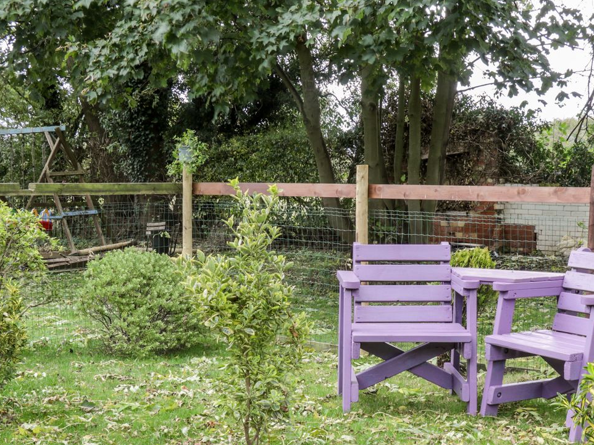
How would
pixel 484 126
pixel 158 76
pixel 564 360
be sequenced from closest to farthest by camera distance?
pixel 564 360 → pixel 158 76 → pixel 484 126

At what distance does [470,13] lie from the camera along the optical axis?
27.0 ft

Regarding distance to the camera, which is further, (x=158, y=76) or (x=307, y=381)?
(x=158, y=76)

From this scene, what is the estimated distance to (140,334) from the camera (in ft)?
23.3

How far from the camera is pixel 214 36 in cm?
877

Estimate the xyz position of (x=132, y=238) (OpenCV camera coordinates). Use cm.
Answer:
(-302, 30, 1404)

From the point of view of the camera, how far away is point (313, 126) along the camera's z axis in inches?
456

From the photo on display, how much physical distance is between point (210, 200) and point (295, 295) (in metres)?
2.90

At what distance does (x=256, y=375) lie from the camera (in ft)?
12.7

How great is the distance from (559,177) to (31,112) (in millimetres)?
14733

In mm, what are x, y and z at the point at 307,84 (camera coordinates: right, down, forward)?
(166, -2027, 11272)

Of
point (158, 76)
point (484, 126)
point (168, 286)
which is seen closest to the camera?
point (168, 286)

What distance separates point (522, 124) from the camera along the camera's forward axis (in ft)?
48.8

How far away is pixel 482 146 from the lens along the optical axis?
1485cm

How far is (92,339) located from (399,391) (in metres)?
3.32

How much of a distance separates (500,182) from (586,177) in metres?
1.62

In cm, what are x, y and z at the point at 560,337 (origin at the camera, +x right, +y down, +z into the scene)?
(191, 83, 533)

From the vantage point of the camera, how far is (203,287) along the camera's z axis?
12.3 ft

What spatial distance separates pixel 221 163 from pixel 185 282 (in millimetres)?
12021

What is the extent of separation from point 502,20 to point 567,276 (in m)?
3.99

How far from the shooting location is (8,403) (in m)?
5.25

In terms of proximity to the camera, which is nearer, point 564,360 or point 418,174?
point 564,360

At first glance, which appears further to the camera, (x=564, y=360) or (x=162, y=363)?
(x=162, y=363)
